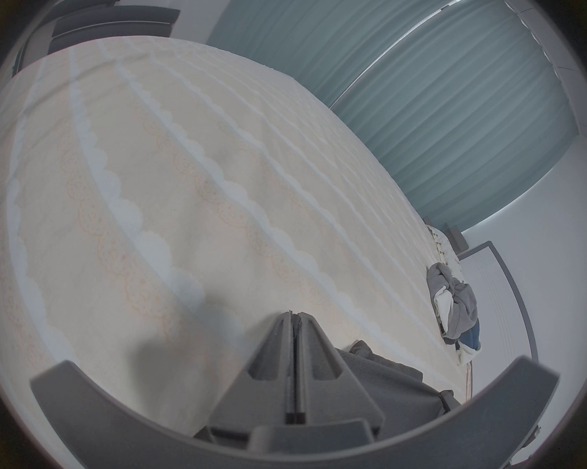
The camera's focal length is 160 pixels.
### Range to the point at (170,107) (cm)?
12.3 centimeters.

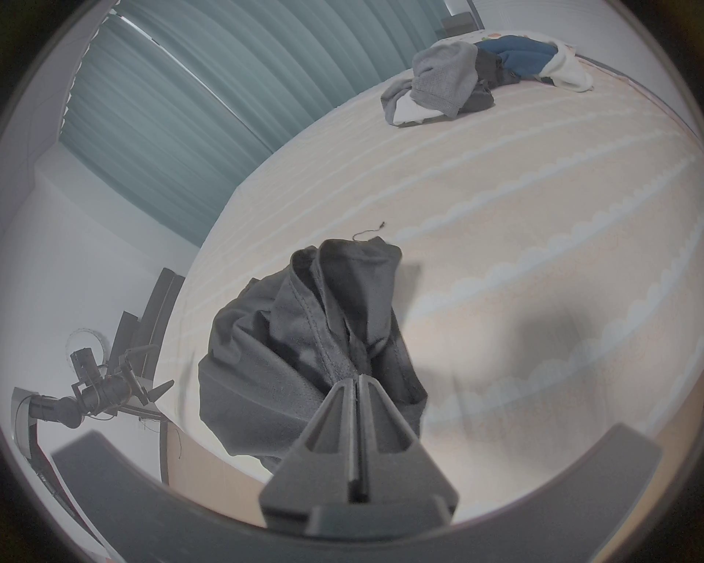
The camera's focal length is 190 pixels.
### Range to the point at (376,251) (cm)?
14.6 centimeters.

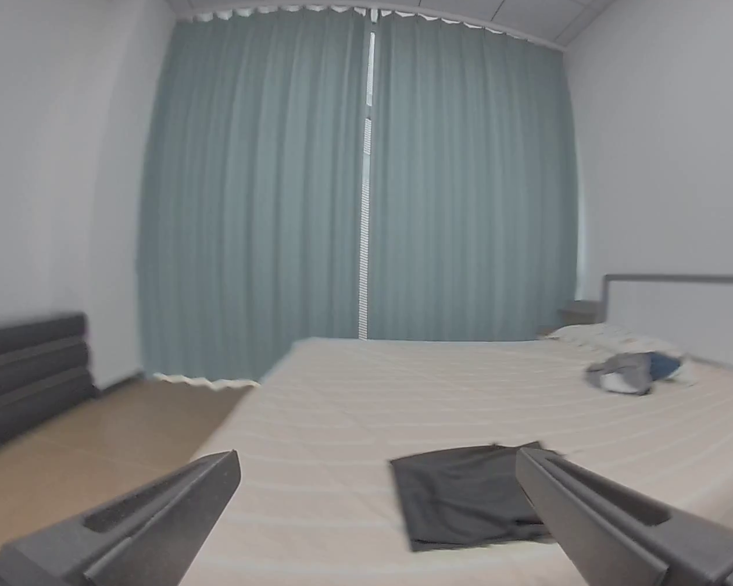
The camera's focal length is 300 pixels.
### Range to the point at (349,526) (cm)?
33.6 centimeters.

